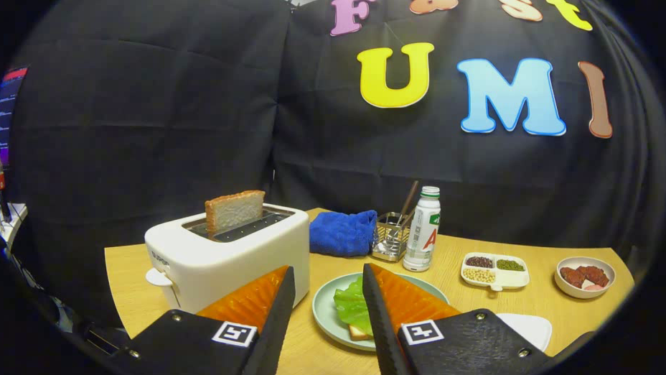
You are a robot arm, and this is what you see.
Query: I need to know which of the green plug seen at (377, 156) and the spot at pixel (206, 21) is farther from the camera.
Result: Not visible
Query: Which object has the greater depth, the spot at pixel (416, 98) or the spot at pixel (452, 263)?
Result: spot at pixel (416, 98)
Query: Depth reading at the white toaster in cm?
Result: 17.8
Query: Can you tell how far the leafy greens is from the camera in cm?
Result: 29.5
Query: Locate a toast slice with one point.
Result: (234, 210)
